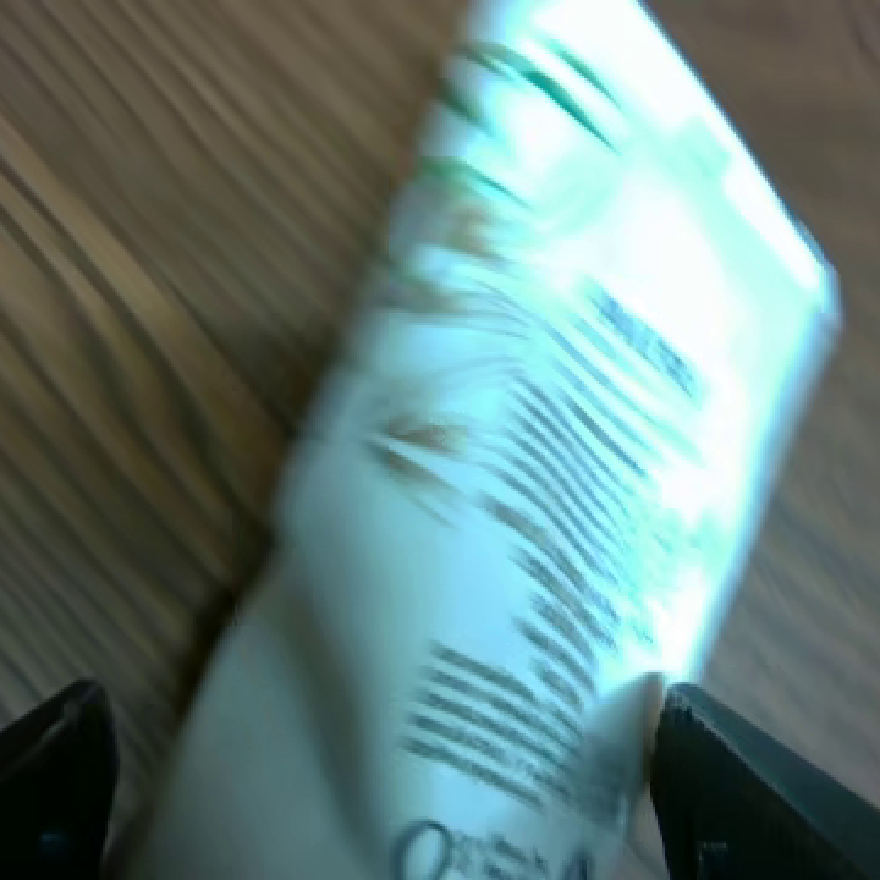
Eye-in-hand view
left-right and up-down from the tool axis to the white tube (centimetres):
1.7 right, 2.7 up
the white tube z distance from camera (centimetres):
9.4
